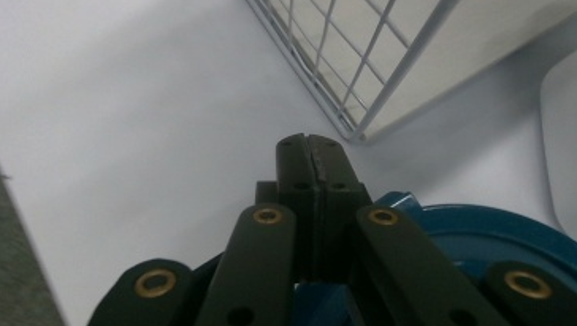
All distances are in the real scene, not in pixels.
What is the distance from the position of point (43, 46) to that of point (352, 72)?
191 mm

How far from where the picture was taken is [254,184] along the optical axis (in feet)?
0.634

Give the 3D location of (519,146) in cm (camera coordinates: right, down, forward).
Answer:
(13.8, -1.0, 20.7)

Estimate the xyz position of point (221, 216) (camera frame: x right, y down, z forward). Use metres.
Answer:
(-0.037, 0.029, 0.187)

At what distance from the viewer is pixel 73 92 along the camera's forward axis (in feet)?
0.671

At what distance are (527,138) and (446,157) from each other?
0.173 feet

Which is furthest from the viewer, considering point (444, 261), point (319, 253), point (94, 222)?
point (94, 222)

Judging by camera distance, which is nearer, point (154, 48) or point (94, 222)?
point (94, 222)

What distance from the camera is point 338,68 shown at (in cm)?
20.0

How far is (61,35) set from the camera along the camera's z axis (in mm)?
215

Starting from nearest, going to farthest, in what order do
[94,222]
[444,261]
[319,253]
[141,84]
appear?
[444,261], [319,253], [94,222], [141,84]

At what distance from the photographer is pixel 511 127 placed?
8.28 inches

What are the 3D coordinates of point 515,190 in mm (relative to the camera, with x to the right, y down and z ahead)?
(131, 16, 199)

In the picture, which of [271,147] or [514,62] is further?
[514,62]

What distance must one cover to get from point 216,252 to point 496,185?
164 mm

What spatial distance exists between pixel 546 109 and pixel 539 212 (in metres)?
0.062

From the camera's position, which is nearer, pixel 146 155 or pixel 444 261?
pixel 444 261

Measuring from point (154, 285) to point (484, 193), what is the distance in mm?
194

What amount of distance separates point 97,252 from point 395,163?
17.1 cm

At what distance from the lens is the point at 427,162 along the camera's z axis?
202mm

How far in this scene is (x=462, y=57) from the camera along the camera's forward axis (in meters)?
0.204

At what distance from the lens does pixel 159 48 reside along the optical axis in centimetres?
21.5

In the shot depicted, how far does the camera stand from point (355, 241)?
7.6 centimetres
